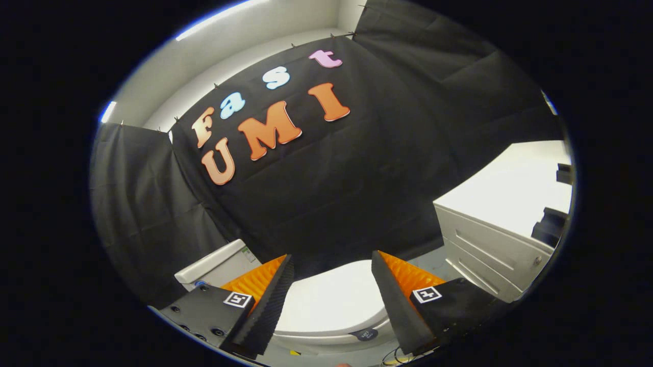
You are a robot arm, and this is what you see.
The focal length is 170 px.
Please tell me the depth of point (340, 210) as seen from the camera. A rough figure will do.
Estimated at 106 centimeters.
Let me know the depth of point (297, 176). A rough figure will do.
106 centimeters or so.
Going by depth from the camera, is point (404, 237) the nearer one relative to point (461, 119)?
no
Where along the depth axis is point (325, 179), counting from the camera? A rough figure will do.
Roughly 104 centimeters.
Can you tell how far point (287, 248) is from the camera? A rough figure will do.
Estimated at 117 centimeters.
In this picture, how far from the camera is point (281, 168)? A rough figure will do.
It's 107 centimeters away.
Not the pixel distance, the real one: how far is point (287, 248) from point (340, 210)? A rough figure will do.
I get 54 centimeters.
